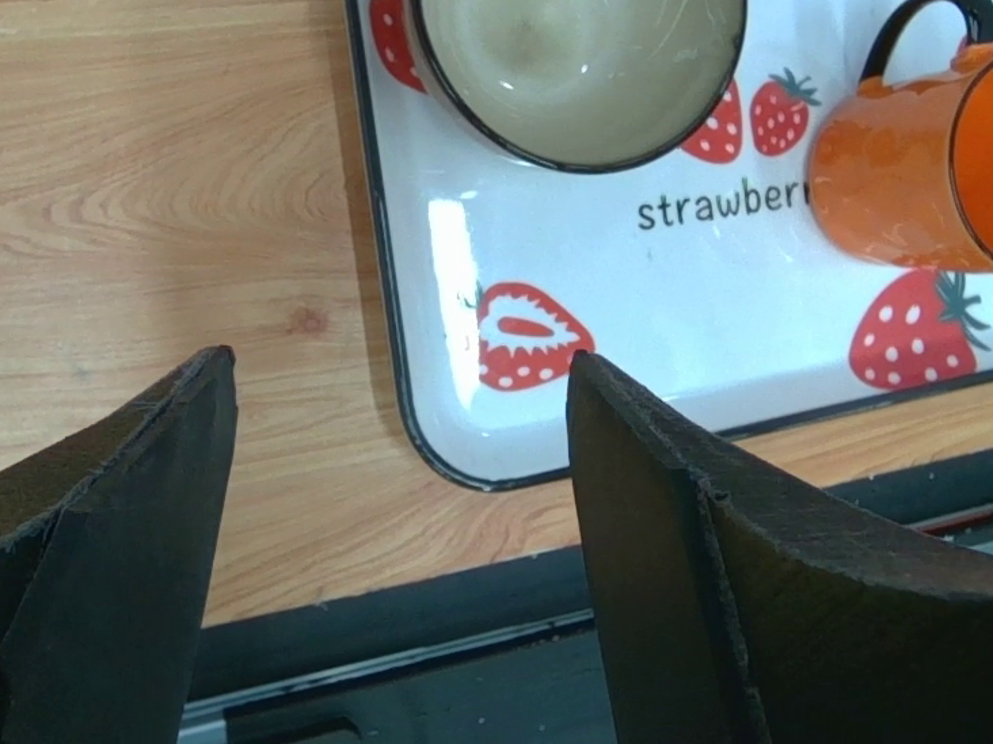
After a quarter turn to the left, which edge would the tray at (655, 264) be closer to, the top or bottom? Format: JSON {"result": "top"}
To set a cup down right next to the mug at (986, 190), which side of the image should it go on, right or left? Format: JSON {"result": "right"}
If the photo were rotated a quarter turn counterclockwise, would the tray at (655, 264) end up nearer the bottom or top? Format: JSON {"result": "top"}
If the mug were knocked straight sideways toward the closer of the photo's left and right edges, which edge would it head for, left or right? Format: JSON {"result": "right"}
